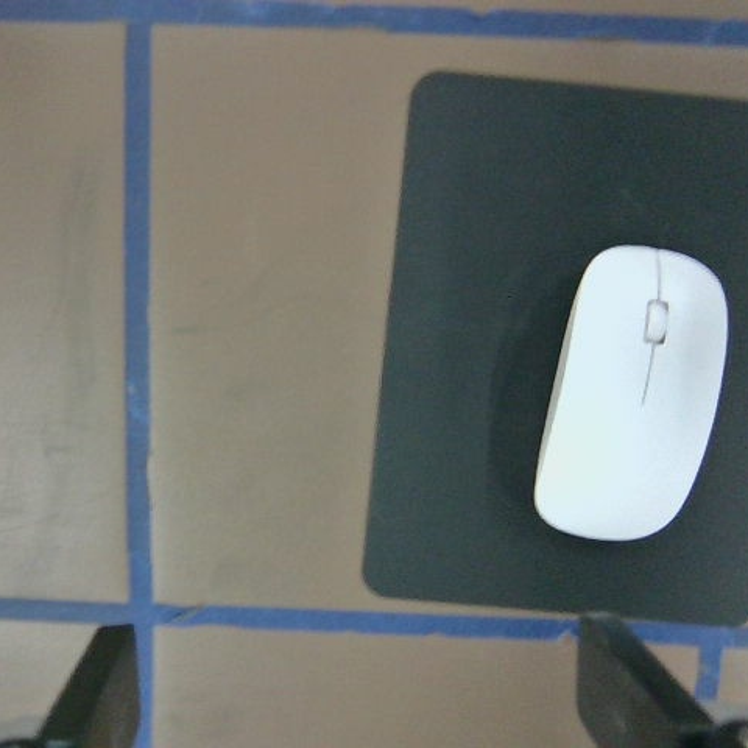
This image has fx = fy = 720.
[INFO] forward reach from fingertips to the mouse @ x=636, y=385 (cm): 10.6
[INFO] the mouse @ x=636, y=385 side relative to gripper (left/right): right
